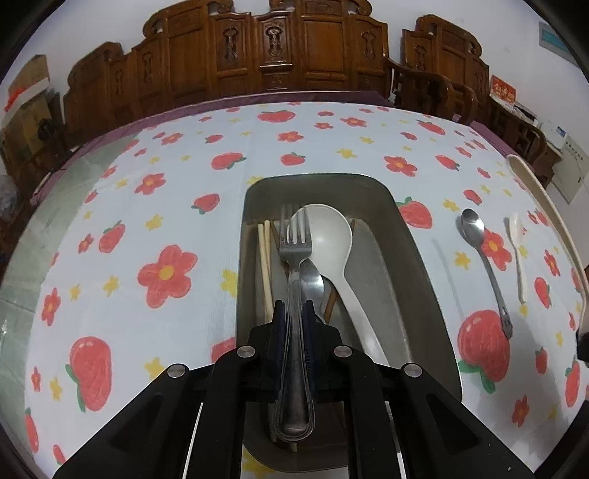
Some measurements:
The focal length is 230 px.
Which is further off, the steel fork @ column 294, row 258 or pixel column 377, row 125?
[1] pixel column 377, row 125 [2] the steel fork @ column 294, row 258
[1]

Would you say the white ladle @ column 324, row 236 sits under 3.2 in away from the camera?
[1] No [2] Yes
[1]

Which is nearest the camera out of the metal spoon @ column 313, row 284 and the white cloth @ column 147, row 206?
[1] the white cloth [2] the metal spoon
[2]

